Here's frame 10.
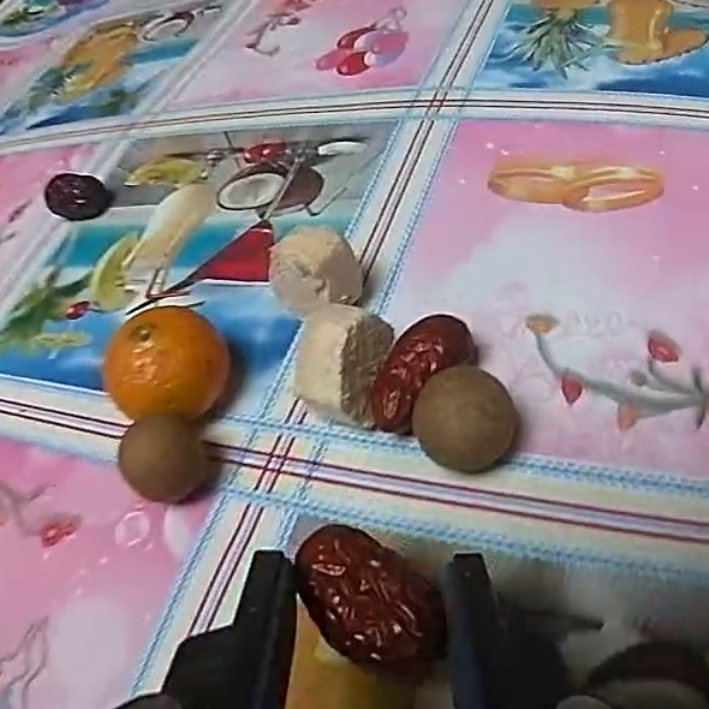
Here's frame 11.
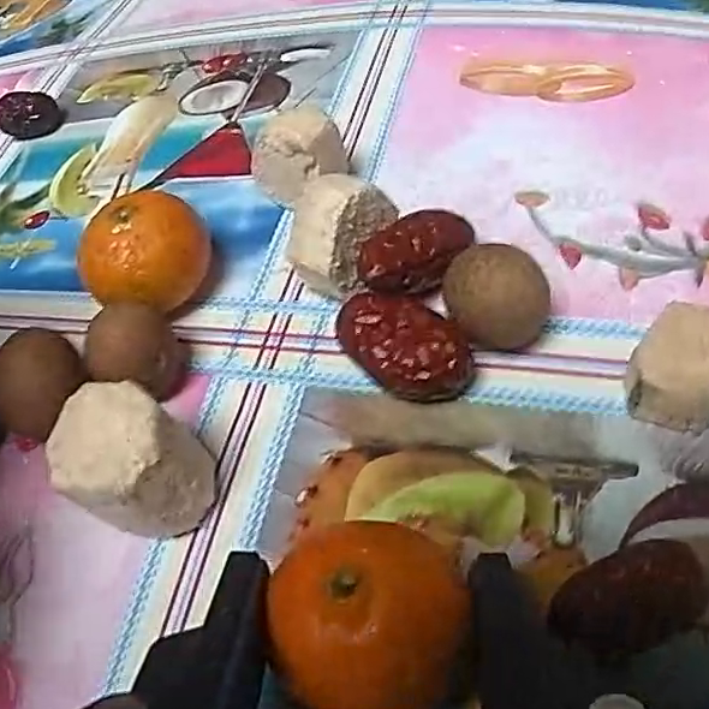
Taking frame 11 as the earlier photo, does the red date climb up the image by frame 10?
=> no
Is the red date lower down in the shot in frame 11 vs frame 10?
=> no
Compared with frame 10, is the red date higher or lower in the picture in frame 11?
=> higher
